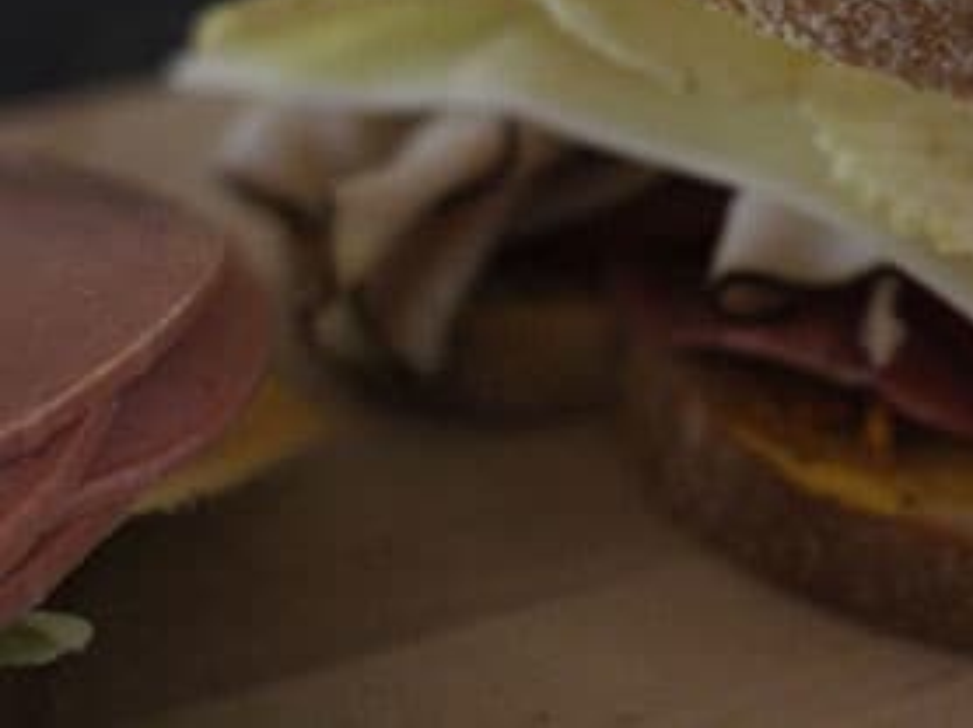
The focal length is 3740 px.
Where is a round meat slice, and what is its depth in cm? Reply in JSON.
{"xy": [183, 397], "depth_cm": 31.5}
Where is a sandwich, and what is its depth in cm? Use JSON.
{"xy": [890, 89], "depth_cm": 33.2}
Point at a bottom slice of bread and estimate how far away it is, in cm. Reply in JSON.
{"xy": [957, 526], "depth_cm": 32.6}
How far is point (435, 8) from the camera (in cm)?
36.8
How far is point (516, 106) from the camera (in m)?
0.349
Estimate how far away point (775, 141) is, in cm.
33.9
